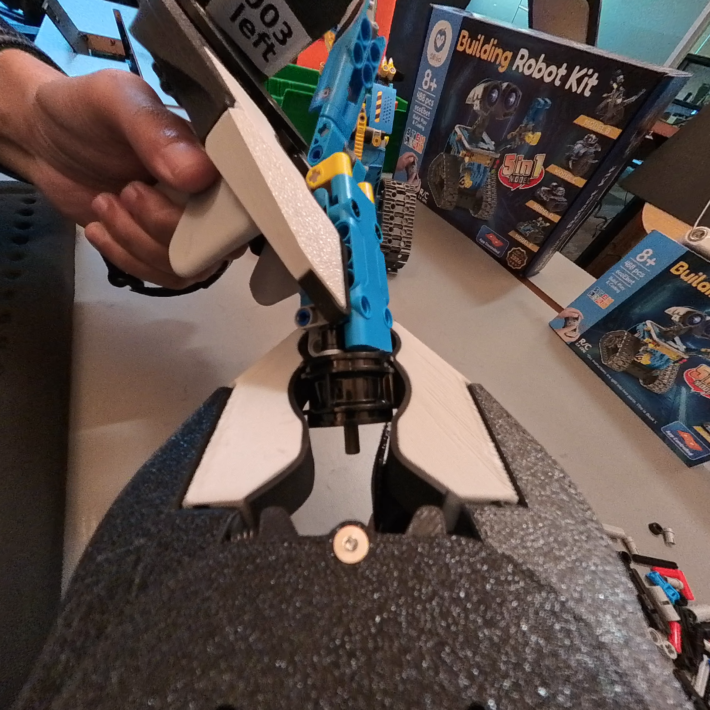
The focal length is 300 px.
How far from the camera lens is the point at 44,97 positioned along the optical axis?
0.124m

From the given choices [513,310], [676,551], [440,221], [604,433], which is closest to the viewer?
[676,551]

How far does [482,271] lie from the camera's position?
0.421 meters

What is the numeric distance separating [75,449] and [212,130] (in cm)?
18.5

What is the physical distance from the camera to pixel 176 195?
0.434ft

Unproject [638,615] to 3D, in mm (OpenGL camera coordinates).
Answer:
(44, -41, -47)

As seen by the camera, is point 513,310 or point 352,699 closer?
point 352,699

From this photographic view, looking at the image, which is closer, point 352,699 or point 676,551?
point 352,699

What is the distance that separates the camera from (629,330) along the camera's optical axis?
30.1 cm

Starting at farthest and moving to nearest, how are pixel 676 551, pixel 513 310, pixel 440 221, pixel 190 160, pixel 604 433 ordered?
pixel 440 221 → pixel 513 310 → pixel 604 433 → pixel 676 551 → pixel 190 160

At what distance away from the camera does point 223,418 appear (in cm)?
8.2

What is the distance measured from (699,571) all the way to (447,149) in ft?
1.762

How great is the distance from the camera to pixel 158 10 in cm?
8.6

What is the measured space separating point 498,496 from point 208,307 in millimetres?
262

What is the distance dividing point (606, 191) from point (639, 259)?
0.139 meters

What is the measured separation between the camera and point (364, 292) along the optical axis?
88mm

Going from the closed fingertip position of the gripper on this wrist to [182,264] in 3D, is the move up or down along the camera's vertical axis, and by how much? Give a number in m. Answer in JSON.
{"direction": "up", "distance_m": 0.018}

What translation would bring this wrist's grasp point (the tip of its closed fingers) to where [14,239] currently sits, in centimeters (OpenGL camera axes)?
(-26.1, 7.4, -7.7)

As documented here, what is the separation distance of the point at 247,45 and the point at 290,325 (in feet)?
0.576

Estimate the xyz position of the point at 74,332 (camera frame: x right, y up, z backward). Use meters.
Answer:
(-0.201, 0.016, -0.214)

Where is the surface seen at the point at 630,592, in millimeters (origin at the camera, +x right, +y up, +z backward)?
(45, -39, -49)

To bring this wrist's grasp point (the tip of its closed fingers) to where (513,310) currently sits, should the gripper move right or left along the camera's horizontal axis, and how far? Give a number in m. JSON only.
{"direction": "right", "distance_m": 0.198}

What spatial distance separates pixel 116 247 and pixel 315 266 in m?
0.129

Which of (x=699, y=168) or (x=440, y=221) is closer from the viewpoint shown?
(x=699, y=168)

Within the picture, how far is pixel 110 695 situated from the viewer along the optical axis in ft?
0.122

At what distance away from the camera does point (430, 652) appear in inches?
1.59

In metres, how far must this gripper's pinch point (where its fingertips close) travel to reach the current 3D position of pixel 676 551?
0.282
